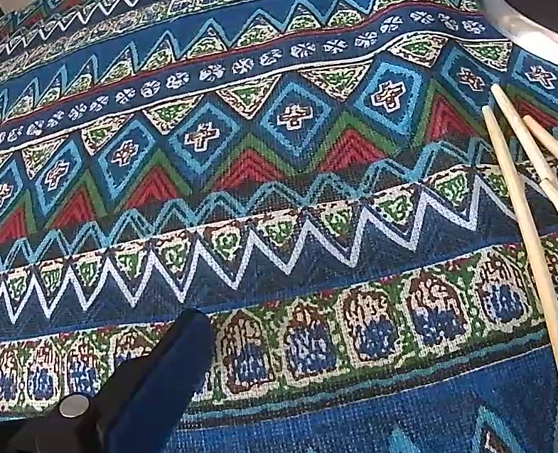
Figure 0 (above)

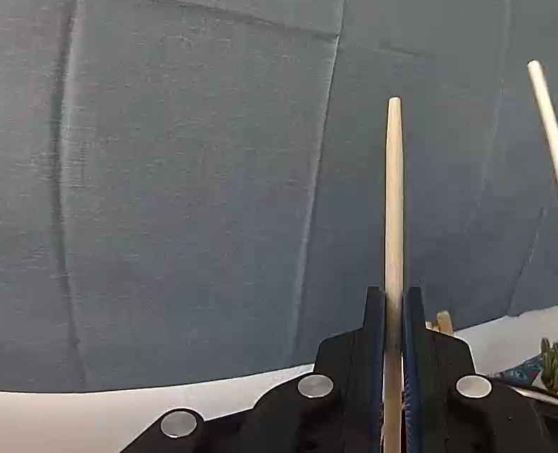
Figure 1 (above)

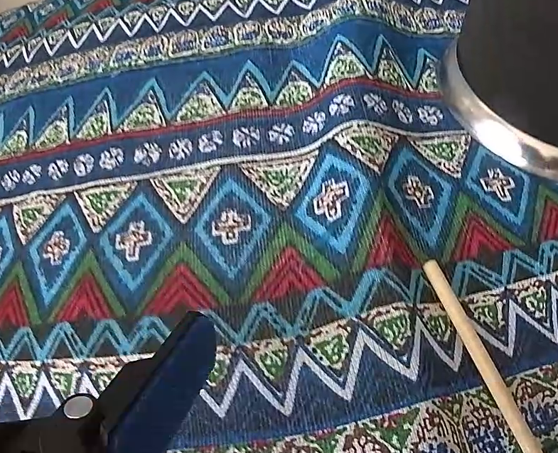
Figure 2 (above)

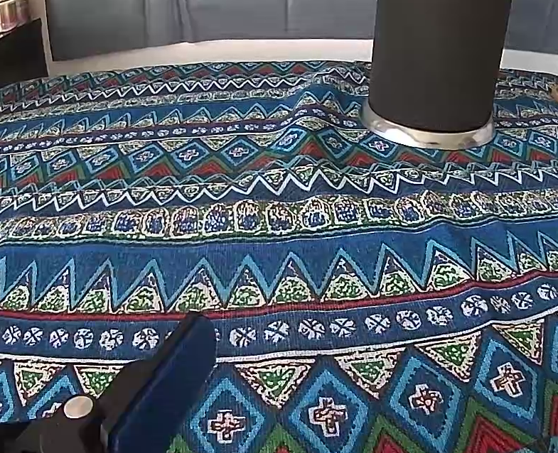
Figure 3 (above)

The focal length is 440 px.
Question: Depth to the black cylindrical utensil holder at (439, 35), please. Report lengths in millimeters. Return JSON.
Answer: {"value_mm": 270}

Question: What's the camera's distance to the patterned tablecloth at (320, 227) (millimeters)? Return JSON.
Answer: {"value_mm": 239}

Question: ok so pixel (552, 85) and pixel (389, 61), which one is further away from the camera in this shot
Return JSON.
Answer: {"value": "pixel (552, 85)"}

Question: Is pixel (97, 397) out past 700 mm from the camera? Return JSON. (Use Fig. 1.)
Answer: {"value": false}

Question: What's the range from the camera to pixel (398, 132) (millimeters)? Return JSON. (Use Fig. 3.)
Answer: {"value_mm": 321}

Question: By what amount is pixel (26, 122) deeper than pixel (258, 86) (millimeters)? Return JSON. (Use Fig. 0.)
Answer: {"value_mm": 29}

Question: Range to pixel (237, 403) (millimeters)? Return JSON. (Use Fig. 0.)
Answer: {"value_mm": 112}

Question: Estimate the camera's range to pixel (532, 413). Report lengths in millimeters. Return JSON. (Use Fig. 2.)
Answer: {"value_mm": 107}

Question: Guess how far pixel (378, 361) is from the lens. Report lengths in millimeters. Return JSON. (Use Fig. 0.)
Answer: {"value_mm": 110}

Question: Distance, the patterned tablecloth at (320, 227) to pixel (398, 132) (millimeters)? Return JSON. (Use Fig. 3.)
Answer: {"value_mm": 128}

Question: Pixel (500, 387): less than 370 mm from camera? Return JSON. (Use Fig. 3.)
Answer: {"value": true}

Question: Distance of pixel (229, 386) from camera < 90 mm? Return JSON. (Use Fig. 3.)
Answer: {"value": false}

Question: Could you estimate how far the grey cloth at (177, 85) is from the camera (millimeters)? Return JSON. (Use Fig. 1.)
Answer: {"value_mm": 291}

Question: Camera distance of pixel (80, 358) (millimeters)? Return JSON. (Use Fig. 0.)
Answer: {"value_mm": 128}

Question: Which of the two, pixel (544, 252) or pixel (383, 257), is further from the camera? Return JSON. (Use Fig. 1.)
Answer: {"value": "pixel (544, 252)"}

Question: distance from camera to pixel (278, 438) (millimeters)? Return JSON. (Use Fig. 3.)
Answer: {"value_mm": 143}

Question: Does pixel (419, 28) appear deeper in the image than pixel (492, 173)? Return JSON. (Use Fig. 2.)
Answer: {"value": true}

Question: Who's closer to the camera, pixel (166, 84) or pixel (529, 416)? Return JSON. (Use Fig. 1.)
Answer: {"value": "pixel (529, 416)"}

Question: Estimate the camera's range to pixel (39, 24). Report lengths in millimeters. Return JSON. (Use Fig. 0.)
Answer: {"value_mm": 277}

